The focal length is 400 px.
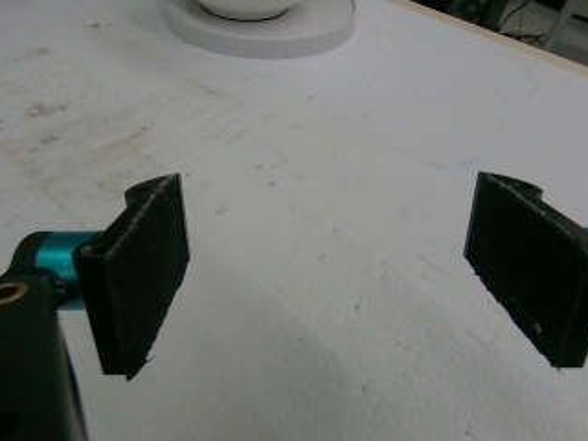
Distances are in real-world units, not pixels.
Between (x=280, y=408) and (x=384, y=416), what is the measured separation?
0.036 meters

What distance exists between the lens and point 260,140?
9.19 inches

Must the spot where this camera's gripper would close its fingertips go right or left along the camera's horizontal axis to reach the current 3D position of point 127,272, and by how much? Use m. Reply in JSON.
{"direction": "left", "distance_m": 0.041}

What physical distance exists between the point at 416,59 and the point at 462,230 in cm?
17.9

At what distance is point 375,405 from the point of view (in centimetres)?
14.0

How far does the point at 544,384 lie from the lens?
0.150 metres

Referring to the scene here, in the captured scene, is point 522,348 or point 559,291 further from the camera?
point 522,348

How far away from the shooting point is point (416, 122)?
0.259 metres

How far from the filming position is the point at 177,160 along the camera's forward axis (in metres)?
0.217

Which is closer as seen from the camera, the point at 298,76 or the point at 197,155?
the point at 197,155

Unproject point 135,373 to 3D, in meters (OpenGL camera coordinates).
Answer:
(-0.031, -0.030, -0.079)

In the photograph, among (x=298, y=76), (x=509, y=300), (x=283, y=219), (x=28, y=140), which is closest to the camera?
(x=509, y=300)

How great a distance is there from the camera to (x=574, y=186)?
229 millimetres

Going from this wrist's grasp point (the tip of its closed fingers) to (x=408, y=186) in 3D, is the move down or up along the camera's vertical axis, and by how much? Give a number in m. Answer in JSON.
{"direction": "up", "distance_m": 0.025}

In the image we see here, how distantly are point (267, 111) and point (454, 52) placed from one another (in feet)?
0.604

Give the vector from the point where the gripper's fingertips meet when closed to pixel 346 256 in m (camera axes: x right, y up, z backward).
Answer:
(0.015, -0.010, -0.071)

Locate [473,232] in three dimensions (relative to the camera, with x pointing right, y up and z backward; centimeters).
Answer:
(5.0, -0.3, -11.2)

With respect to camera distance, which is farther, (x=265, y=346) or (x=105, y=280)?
(x=265, y=346)

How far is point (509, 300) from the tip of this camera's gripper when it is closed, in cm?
4.7

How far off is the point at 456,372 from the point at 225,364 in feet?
0.286

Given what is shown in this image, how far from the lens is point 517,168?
23.6 centimetres

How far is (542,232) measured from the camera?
0.083 meters

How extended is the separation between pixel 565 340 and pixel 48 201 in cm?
20.7

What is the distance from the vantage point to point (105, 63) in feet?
0.909

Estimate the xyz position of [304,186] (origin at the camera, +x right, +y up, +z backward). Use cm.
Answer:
(0.5, 1.8, -21.1)

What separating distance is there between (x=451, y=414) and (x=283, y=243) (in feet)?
0.311

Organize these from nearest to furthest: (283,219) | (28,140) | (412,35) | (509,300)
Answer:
(509,300) → (283,219) → (28,140) → (412,35)
